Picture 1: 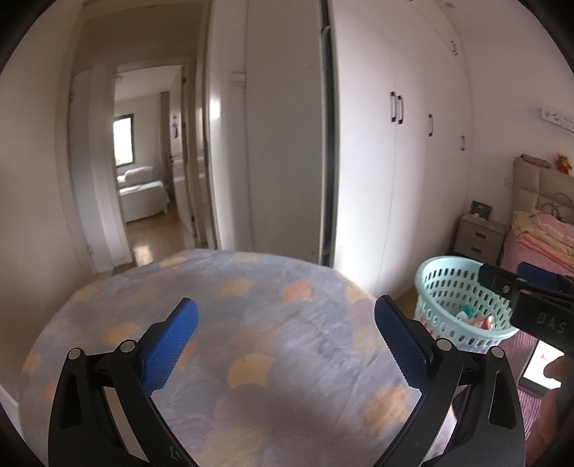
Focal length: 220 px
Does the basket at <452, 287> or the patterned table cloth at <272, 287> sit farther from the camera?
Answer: basket
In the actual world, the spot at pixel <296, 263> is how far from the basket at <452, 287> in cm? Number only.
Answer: 39.8
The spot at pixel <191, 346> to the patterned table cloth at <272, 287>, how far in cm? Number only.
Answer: 15.0
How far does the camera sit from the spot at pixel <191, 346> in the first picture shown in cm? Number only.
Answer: 21.8
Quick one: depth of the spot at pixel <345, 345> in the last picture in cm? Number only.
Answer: 22.5
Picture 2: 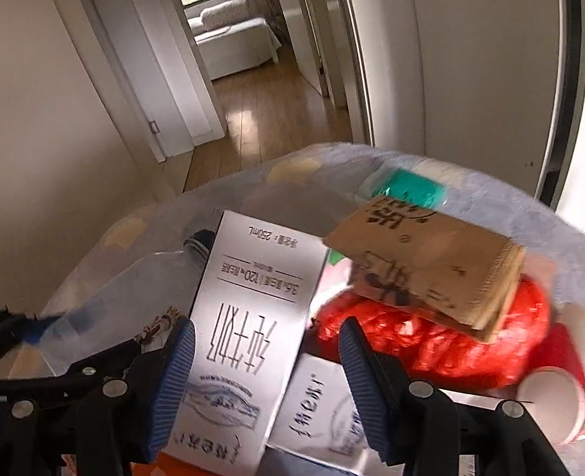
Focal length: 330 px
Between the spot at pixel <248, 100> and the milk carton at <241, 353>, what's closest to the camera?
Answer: milk carton at <241, 353>
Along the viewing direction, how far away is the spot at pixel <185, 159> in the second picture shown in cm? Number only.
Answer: 211.0
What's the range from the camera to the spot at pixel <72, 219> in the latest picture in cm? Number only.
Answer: 64.8
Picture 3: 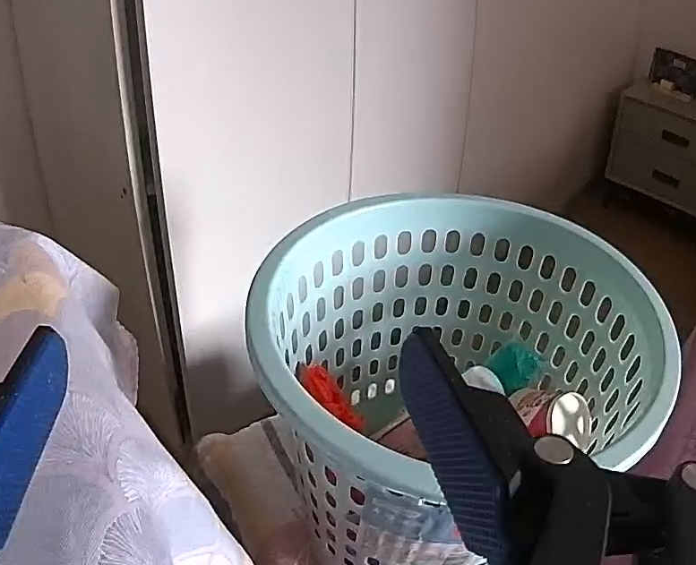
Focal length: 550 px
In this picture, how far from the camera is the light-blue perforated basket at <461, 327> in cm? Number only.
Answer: 46.6
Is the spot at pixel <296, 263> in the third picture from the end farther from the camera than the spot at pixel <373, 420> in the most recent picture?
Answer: Nope.
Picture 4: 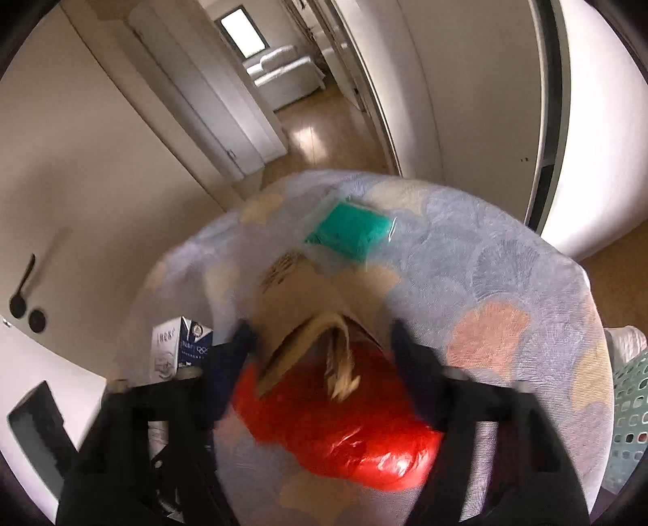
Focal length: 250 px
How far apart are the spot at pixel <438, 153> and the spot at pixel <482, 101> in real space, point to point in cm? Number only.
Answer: 51.0
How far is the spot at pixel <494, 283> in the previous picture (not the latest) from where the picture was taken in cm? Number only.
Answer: 43.9
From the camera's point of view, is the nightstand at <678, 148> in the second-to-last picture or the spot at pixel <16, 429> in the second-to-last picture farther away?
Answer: nightstand at <678, 148> in the second-to-last picture
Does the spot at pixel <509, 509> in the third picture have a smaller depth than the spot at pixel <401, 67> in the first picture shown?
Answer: Yep.
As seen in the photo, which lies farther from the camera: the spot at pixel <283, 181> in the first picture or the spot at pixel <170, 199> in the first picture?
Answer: spot at pixel <170, 199> in the first picture
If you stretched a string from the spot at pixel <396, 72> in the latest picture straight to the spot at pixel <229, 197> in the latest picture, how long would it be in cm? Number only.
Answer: 90.8
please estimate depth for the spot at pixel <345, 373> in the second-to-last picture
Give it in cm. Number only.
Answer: 44.0
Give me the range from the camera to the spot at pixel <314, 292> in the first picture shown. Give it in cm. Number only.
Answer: 31.2
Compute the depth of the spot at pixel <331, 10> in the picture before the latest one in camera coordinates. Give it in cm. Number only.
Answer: 69.6
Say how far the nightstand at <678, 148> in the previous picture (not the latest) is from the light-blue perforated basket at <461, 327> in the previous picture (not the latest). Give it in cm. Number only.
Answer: 160.9
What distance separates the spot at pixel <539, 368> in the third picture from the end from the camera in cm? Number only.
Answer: 13.4
